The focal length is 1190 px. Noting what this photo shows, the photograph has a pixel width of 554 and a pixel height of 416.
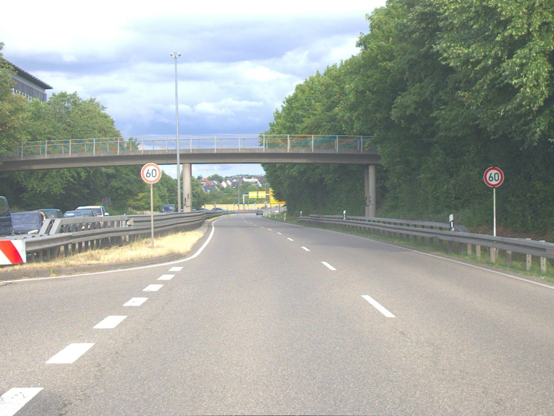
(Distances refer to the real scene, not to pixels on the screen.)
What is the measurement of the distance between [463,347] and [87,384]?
4460mm

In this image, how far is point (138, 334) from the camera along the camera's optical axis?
531 inches

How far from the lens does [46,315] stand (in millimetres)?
15736

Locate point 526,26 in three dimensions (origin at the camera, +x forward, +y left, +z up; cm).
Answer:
(2670, -561, 406)

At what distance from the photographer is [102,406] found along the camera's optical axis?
344 inches

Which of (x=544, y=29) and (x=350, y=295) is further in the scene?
(x=544, y=29)

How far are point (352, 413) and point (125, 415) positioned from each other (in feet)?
5.35

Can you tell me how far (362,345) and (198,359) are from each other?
2053mm

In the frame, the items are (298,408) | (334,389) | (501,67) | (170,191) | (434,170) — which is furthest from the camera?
(434,170)

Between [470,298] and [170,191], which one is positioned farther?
[170,191]

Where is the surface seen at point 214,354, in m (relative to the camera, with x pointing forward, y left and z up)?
(11.73, 0.62, -1.44)

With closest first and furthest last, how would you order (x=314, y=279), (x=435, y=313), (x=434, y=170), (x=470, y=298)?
(x=435, y=313) → (x=470, y=298) → (x=314, y=279) → (x=434, y=170)

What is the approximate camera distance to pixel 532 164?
43.7m

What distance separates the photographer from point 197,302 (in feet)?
58.7

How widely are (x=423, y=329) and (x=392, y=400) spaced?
524cm

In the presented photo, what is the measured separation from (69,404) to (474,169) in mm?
44289

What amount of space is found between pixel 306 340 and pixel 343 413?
457cm

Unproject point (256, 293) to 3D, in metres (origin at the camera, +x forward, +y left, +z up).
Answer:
(19.80, 0.35, -1.41)

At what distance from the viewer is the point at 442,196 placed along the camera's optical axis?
66038 millimetres

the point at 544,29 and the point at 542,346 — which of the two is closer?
the point at 542,346

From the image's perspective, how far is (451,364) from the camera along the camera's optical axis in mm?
11233

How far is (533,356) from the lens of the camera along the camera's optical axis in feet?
39.0

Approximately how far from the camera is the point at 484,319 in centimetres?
1576
